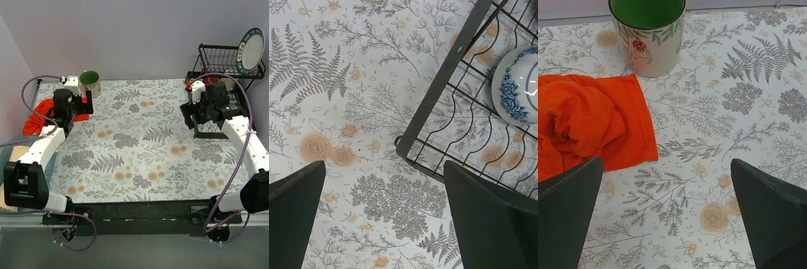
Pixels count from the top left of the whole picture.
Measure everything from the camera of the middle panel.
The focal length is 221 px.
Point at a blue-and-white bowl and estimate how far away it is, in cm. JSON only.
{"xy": [528, 84], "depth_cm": 28.1}
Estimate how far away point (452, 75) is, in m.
0.33
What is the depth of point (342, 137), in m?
0.32
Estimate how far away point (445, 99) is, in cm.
33.4
